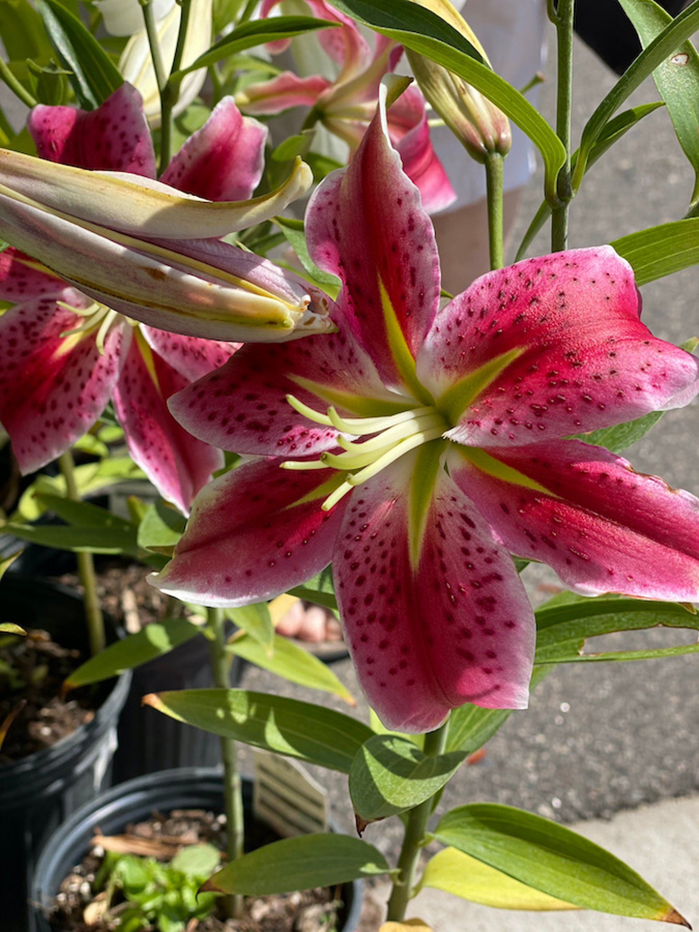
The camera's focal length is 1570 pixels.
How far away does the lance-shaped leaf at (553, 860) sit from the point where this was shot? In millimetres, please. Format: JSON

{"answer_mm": 655}

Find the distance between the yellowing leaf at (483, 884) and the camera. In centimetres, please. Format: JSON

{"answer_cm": 75.7}

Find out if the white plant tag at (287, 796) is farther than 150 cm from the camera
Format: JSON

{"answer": false}

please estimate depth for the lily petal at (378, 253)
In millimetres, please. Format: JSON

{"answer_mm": 519}

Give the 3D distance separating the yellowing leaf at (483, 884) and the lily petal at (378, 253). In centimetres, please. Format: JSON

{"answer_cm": 36.5}

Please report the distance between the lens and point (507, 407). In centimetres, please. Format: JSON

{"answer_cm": 50.8}

